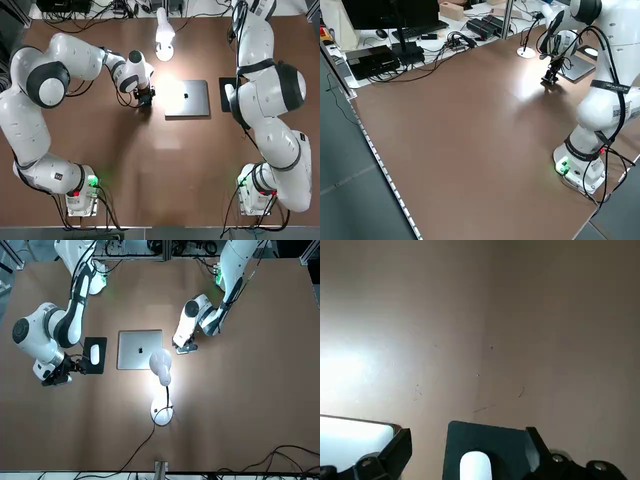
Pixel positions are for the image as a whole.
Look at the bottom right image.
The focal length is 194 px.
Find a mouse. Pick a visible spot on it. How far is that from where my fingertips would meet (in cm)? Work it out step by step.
Where the fingertips would meet: pixel (470, 428), depth ~ 15.6 cm
Mouse: pixel (476, 462), depth ~ 33.9 cm
Ahead = object depth - fingertip depth = 33.9 - 15.6 = 18.3 cm
Right of the fingertips ~ 0.2 cm
Down from the fingertips ~ 12.4 cm
Distance = sqrt(ahead**2 + right**2 + down**2) = sqrt(18.3**2 + 0.2**2 + 12.4**2) = 22.1 cm
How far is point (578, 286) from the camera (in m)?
0.338
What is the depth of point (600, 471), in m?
0.086
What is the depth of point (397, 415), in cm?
36.7
